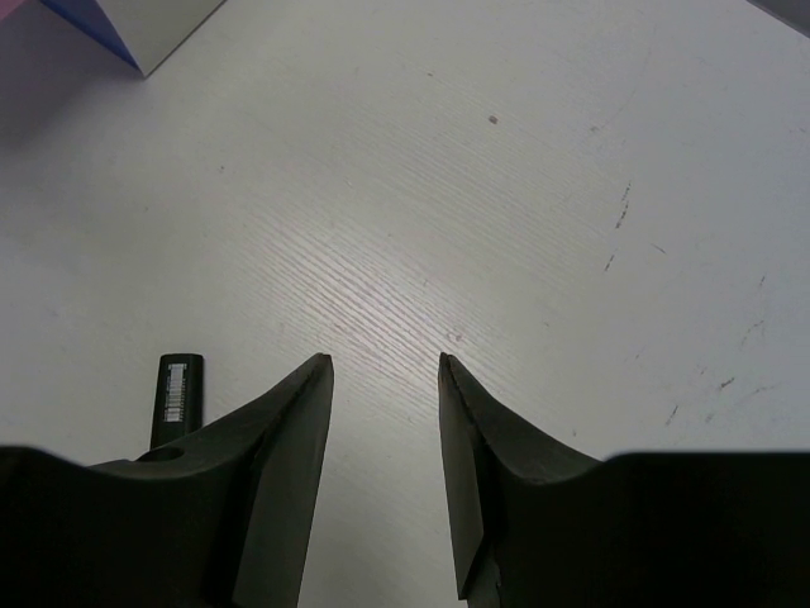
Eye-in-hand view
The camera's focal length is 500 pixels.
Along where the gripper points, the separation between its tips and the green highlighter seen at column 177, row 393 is 5.7 centimeters.
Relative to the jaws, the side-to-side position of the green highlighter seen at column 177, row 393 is 12.2 centimeters to the left.
